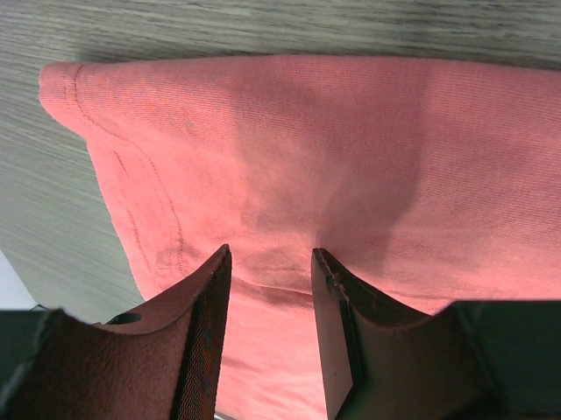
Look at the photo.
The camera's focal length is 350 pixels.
the spot at (293, 39) camera range (centimeters): 11.3
the spot at (97, 114) compared to the spot at (406, 172), nearer: spot at (406, 172)
nearest pick (the spot at (46, 43), the spot at (528, 260)): spot at (528, 260)
the spot at (125, 175) depth (from camera) (centimeters): 18.6
depth reading for the spot at (437, 171) (centimeters): 10.4
